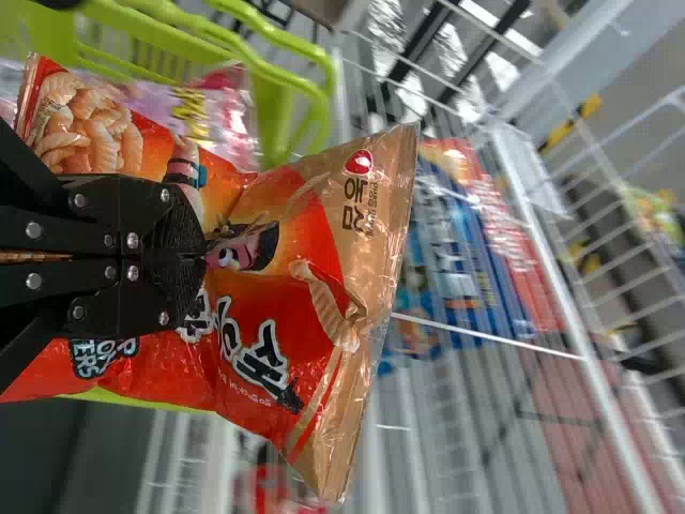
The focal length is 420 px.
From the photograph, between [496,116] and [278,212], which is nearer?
[278,212]

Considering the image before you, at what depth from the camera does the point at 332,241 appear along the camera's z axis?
172 millimetres

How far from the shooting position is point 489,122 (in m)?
0.584

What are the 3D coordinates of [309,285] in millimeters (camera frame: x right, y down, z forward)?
(-15, 12, 171)

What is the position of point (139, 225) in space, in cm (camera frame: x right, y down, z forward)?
(-6.7, -0.9, 13.6)

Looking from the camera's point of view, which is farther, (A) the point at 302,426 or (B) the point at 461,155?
(B) the point at 461,155

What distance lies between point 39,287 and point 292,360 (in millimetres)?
92

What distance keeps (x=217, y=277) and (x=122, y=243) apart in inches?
2.56

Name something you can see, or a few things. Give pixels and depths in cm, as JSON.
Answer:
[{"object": "orange bag", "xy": [305, 364], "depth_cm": 16.6}]

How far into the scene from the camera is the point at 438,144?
21.10 inches

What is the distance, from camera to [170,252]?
152mm

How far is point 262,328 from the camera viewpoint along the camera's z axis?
0.176 m

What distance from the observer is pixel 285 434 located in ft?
0.553

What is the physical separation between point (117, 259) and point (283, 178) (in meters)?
0.101

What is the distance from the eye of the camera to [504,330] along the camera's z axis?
0.426m

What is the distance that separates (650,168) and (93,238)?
74.20 inches

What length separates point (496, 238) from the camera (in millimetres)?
473
